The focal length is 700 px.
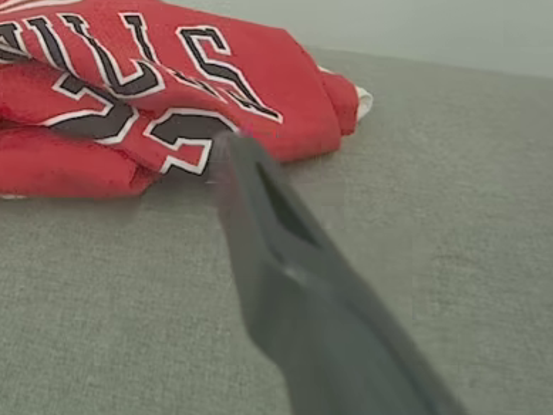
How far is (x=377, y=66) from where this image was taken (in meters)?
0.504

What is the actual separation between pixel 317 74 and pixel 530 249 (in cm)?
11.8

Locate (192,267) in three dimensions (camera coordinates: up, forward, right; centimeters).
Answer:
(-2.6, 30.6, -3.5)

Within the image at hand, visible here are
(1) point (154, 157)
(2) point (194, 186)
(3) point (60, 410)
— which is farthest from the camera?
(2) point (194, 186)

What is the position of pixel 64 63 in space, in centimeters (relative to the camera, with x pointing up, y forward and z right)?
(6.2, 29.6, -9.0)

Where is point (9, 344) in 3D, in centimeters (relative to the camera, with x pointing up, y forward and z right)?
(-5.5, 26.4, -10.0)

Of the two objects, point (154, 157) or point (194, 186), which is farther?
point (194, 186)

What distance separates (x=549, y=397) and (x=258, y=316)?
0.727 ft

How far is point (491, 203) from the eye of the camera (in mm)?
375

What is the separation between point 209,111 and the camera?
1.031 feet

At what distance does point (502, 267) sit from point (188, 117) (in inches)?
5.60

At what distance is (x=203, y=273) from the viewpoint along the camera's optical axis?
0.999 ft

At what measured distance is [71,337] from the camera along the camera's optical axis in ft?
0.889

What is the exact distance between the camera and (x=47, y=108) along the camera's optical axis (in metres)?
0.300

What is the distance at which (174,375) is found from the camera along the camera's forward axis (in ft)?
0.880

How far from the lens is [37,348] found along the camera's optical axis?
0.869ft

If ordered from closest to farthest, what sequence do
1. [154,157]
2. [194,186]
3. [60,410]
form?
[60,410] < [154,157] < [194,186]

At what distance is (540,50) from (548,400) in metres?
0.511

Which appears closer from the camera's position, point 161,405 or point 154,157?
point 161,405

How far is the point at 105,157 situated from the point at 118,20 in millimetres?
71

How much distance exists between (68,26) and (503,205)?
0.218m

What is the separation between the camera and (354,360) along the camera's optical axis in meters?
0.080
